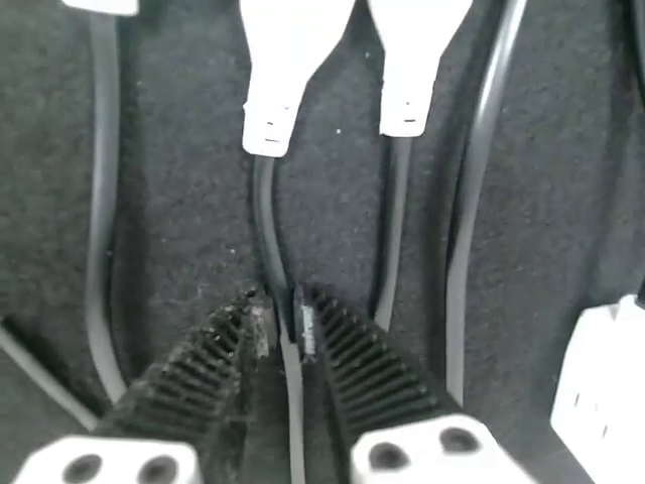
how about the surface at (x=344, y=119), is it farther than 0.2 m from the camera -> no
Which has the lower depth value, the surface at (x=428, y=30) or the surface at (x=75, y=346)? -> the surface at (x=428, y=30)
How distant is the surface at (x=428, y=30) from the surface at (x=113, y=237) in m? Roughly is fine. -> approximately 0.08 m
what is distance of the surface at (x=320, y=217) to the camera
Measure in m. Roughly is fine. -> approximately 0.11 m
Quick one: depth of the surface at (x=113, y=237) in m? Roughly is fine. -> approximately 0.10 m
